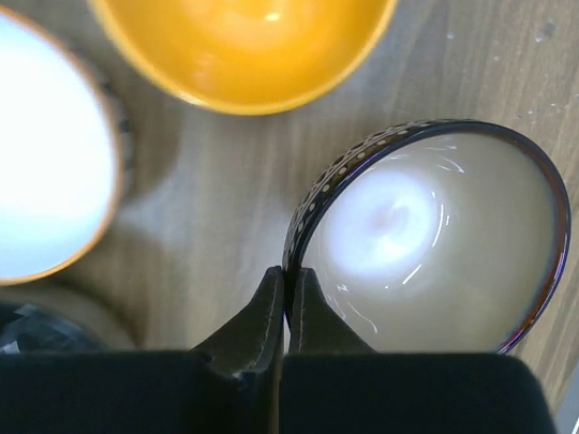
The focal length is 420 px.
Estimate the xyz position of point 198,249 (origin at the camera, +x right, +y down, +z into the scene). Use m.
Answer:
(-0.051, 0.018, 0.241)

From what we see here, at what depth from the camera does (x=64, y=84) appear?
0.18 metres

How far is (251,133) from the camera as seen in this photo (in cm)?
22.2

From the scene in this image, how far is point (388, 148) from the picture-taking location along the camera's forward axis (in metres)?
0.13

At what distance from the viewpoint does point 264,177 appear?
0.752 feet

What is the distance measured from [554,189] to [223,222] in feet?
0.53

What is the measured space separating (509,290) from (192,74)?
15.4 centimetres

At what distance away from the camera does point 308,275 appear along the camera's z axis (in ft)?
0.43

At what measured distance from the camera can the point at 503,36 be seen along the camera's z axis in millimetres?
209

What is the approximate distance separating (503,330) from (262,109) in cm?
12.9

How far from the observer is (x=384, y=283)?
0.17 metres

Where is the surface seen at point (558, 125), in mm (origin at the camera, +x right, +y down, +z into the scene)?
(148, -50, 223)

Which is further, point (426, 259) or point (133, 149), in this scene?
point (133, 149)

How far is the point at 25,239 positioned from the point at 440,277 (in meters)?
0.19

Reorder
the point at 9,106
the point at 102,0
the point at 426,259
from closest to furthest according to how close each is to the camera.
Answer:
the point at 102,0
the point at 426,259
the point at 9,106

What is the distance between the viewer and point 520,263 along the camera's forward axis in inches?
6.42

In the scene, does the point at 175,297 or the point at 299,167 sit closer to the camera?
the point at 299,167

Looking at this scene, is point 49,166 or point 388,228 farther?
point 49,166

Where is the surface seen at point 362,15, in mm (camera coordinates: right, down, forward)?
(28, -78, 161)

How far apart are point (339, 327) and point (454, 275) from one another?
0.10 metres

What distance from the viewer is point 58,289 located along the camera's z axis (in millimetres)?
206

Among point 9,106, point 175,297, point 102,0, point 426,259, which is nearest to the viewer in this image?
point 102,0

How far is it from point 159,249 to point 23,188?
7.2 cm
